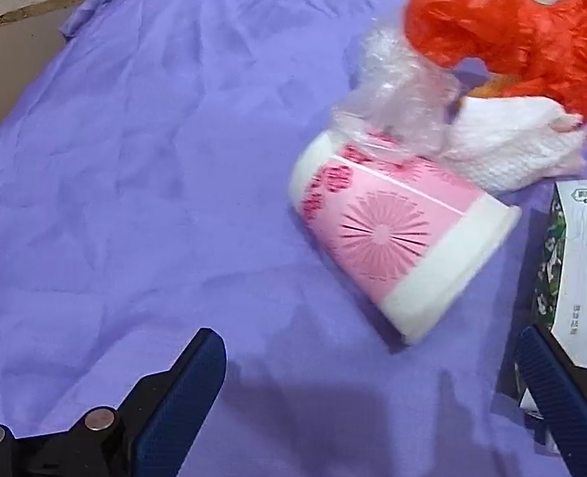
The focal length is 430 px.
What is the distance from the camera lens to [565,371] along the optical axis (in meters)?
0.078

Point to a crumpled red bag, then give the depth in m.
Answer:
[521,32], 0.183 m

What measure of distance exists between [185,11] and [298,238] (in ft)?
0.730

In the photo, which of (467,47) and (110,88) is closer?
(467,47)

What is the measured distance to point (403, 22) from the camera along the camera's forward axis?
0.654 ft

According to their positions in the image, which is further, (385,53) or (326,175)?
(385,53)

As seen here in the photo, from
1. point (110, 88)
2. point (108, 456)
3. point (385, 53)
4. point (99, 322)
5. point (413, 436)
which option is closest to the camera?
point (108, 456)

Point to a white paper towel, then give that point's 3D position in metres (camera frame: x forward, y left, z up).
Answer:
[514,143], at (0.176, -0.102, 0.044)

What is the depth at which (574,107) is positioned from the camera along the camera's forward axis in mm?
209

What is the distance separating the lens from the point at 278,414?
0.164 meters

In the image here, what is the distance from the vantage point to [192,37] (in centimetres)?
28.0

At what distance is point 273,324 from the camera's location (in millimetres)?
183

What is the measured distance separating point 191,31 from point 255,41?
0.052 meters

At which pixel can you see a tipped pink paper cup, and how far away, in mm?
(403, 233), 155 mm

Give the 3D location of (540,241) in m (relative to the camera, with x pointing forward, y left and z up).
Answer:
(0.206, -0.135, -0.003)

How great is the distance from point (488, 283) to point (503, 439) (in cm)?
7.8

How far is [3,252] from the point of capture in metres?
0.196

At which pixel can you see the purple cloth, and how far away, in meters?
(147, 177), 0.219 meters

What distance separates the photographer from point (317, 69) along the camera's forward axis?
0.870 feet

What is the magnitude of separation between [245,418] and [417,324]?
79 millimetres

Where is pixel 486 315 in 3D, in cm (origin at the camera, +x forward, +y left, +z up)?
(18.7, -9.1, -3.8)
